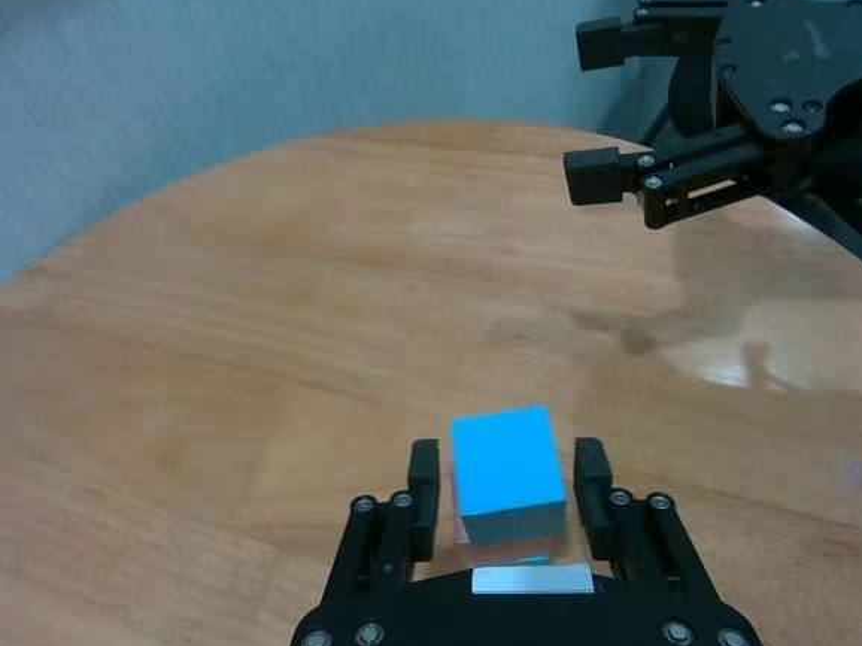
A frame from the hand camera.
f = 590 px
[INFO] the top cube at <509, 458> width across: 3.1 centimeters.
[INFO] depth of the top cube at <509, 458>: 16.8 centimeters.
